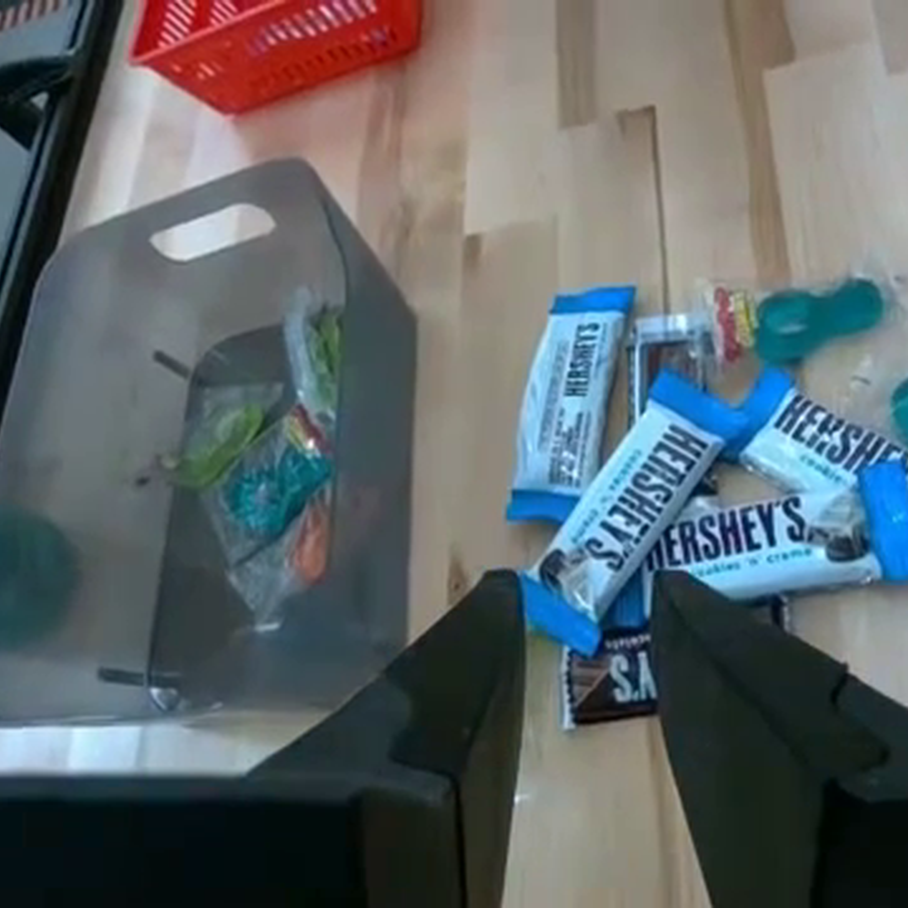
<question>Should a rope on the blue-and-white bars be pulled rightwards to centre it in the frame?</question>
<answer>no</answer>
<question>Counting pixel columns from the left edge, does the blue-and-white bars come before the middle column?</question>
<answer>no</answer>
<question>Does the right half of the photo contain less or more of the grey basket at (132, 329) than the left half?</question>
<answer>less</answer>
